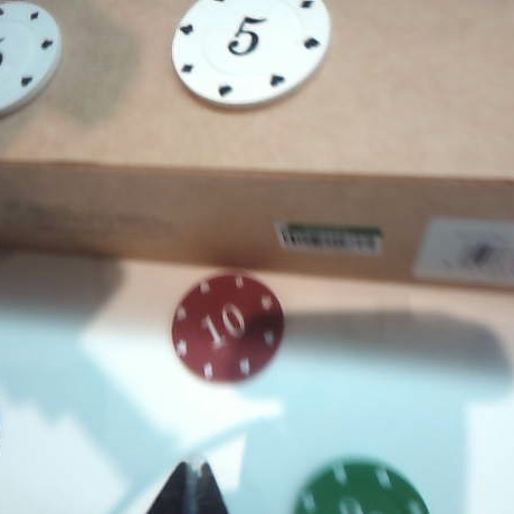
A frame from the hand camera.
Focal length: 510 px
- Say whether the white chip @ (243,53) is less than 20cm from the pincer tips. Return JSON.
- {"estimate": true}
